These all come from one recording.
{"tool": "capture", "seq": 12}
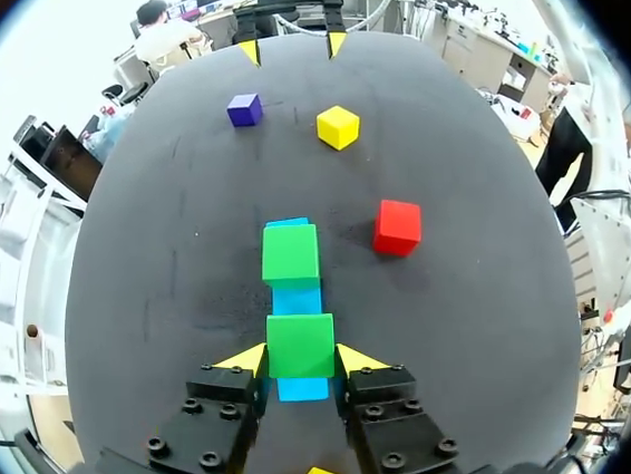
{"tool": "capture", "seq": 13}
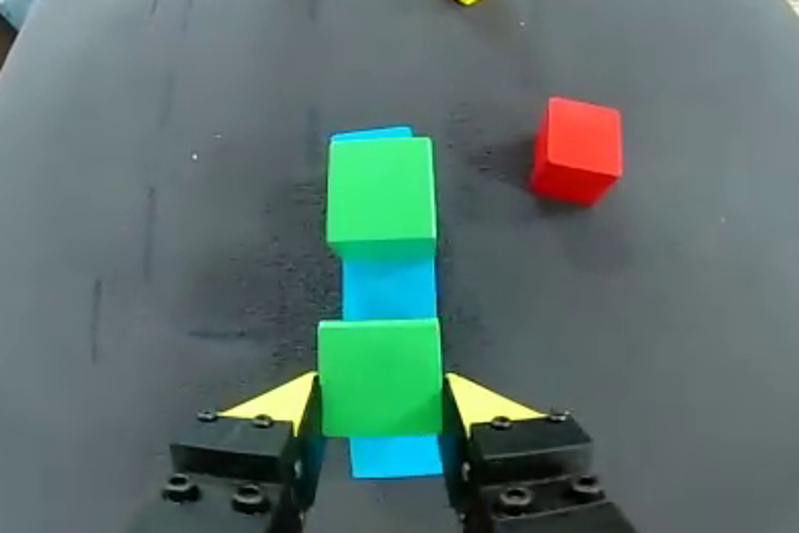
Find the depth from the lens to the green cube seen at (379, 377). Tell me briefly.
Estimated at 9.9 centimeters.

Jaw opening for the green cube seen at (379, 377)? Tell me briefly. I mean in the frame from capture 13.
Maybe 3.0 centimeters.

